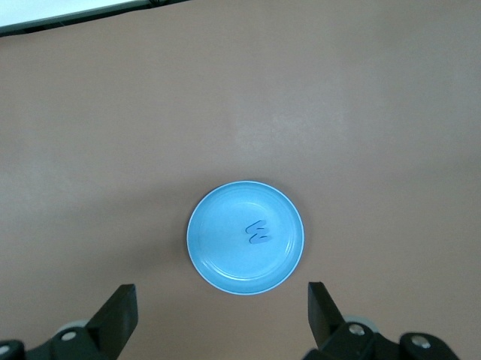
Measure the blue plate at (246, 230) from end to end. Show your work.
Actual size: about 19.7 cm
Opposite edges: (187, 237), (304, 237)
Apparent size = 304 - 187 = 117 px
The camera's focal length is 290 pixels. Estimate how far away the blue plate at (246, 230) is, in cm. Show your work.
Distance from the camera = focal length * actual size / apparent size = 290 * 19.7 / 117 = 48.8 cm
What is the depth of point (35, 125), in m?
0.495
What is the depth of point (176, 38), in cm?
48.9
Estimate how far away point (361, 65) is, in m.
0.496
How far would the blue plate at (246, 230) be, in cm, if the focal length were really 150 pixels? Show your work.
Distance from the camera = focal length * actual size / apparent size = 150 * 19.7 / 117 = 25.3 cm
